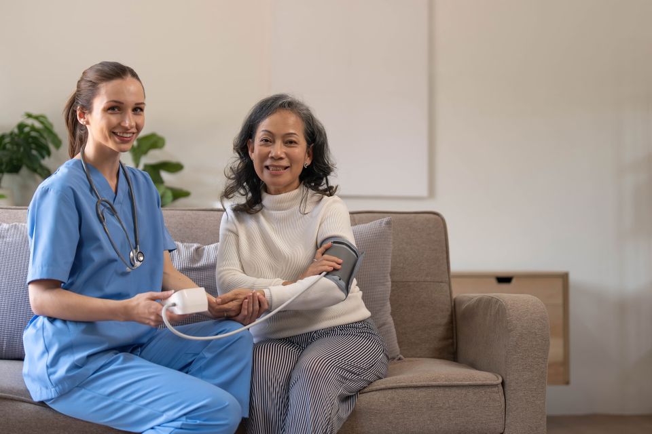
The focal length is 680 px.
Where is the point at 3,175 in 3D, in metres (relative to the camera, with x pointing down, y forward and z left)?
(-0.19, 3.16, 1.50)

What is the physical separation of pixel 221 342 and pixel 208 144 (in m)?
1.93

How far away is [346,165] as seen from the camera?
3305 millimetres

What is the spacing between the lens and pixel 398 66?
333cm

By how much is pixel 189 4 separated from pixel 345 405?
2.42m

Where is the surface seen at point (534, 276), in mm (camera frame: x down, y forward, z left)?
(261, 2982, -918)

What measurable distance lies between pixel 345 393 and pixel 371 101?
2.04 metres

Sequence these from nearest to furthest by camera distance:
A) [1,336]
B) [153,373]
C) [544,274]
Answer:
[153,373]
[1,336]
[544,274]

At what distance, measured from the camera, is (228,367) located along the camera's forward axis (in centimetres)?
151

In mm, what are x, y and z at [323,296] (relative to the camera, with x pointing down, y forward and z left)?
(189, 1624, 6)

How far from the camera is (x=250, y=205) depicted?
1.89m

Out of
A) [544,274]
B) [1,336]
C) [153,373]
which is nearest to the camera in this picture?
[153,373]

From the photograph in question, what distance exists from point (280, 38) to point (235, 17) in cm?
25

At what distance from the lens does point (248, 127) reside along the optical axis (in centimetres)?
193

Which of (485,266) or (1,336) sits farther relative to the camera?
(485,266)

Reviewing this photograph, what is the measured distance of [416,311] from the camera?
2.14 meters

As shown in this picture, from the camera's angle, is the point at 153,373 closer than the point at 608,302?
Yes

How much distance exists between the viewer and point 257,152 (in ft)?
6.08

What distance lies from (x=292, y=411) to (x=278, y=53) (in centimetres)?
221

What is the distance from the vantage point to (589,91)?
3359 mm

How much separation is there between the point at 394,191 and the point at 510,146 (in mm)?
621

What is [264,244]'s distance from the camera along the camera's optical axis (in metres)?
1.84

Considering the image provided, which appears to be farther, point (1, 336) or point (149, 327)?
point (1, 336)
